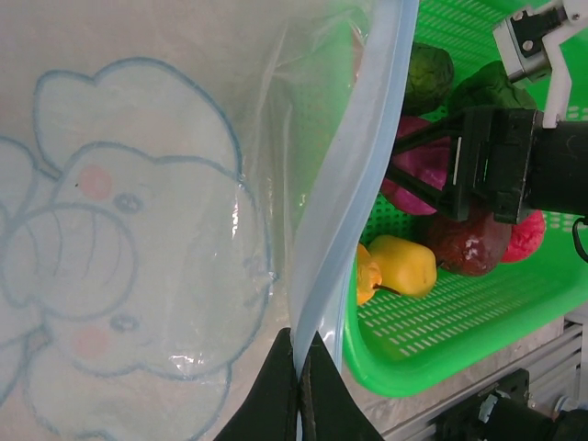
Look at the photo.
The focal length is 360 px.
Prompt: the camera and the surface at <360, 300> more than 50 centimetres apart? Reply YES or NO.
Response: NO.

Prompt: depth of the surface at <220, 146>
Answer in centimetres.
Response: Looks like 24 centimetres.

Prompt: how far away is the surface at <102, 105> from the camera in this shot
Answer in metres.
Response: 0.20 metres.

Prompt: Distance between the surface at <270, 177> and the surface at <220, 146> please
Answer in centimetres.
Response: The distance is about 5 centimetres.

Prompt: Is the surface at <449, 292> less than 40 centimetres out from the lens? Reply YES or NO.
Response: YES.

